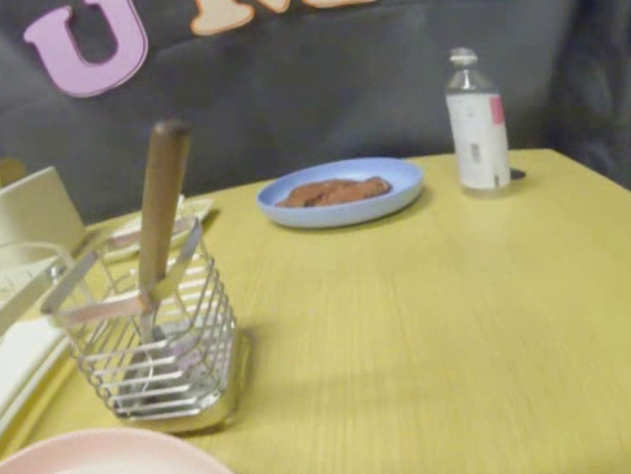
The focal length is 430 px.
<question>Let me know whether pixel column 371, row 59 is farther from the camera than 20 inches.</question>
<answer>yes</answer>
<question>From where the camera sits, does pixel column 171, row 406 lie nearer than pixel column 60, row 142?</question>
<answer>yes</answer>
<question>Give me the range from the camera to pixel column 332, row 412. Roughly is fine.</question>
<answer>I'd say 8 inches.</answer>
